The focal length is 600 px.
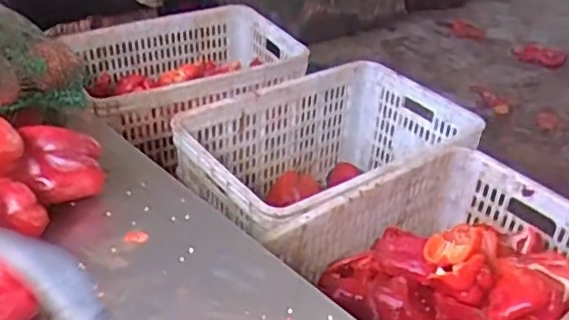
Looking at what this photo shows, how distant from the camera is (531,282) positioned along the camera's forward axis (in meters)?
0.78

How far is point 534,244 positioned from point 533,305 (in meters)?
0.27

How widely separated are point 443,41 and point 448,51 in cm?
11.3

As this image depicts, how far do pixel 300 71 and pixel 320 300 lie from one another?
0.85m

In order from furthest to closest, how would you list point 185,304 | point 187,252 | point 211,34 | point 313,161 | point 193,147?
1. point 211,34
2. point 313,161
3. point 193,147
4. point 187,252
5. point 185,304

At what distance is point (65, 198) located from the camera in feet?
2.35

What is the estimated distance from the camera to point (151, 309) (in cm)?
59.8

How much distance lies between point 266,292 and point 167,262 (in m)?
0.12

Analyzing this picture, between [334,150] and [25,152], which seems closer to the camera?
[25,152]

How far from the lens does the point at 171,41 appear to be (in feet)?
5.26

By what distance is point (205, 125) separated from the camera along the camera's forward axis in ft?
3.87

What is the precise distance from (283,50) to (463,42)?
1236 mm

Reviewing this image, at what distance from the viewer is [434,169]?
107.6 cm

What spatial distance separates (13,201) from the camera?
63.2 centimetres

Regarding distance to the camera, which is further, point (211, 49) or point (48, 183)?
point (211, 49)

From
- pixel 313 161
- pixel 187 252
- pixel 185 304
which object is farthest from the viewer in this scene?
pixel 313 161

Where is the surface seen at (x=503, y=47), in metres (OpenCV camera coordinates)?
(0.935, -0.480, 2.555)

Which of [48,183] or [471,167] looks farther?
[471,167]

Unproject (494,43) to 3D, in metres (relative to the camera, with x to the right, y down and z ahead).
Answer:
(0.875, -0.484, 2.489)

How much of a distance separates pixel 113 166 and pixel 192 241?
0.640 feet

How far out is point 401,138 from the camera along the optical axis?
1390 mm

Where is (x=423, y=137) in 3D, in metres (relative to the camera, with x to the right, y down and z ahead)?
(0.318, -0.051, 1.369)

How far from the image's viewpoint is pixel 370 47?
2452 mm
